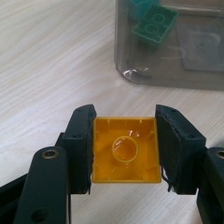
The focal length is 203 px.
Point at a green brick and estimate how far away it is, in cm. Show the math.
Location: (153, 24)
Edges: (145, 15), (167, 31)
Apparent size = sqrt((167 - 145)^2 + (31 - 15)^2) = 27 px
Physical size ≈ 3.1 cm
Distance from the camera = focal length * physical size / apparent size = 203 * 3.1 / 27 = 23.3 cm
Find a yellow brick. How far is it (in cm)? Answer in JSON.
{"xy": [124, 149], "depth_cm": 8.9}
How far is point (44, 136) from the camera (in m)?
0.177
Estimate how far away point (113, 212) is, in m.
0.153
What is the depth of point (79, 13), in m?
0.251
